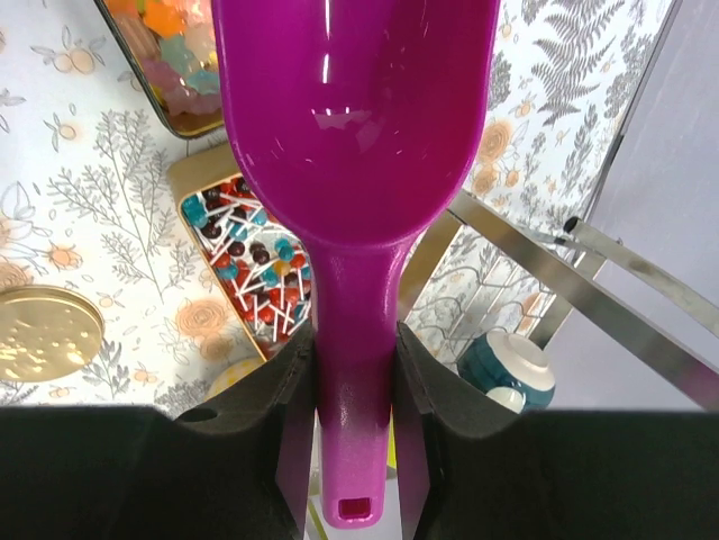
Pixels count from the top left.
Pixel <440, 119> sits 0.098 m from the camera.
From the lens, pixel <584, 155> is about 0.490 m away.
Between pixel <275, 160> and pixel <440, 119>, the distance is 0.038 m.
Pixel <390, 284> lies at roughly 0.108 m from the camera.
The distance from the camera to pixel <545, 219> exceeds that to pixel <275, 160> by 0.429 m.
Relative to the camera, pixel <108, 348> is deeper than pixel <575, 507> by 0.331 m.
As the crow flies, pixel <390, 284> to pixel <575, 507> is 0.079 m.
